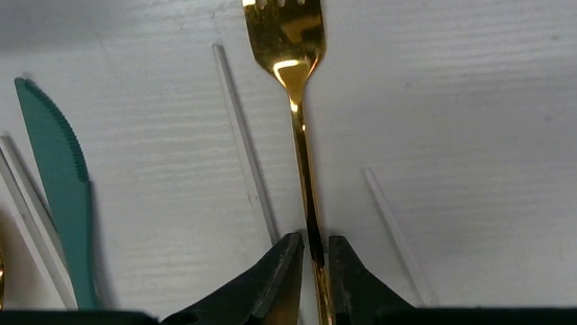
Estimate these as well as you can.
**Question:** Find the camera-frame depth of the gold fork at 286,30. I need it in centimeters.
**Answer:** Measured from the camera, the gold fork at 286,30 is 12.4 cm away.

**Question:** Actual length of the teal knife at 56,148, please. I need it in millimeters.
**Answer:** The true length of the teal knife at 56,148, not its pixel size, is 71 mm.

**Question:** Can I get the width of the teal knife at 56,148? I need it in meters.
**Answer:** The physical width of the teal knife at 56,148 comes out to 0.015 m.

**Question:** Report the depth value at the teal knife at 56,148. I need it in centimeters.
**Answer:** From where the picture was taken, the teal knife at 56,148 is about 13.6 cm away.

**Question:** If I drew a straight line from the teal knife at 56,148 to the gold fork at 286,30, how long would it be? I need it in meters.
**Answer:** Between the teal knife at 56,148 and the gold fork at 286,30, the distance is 0.087 m.

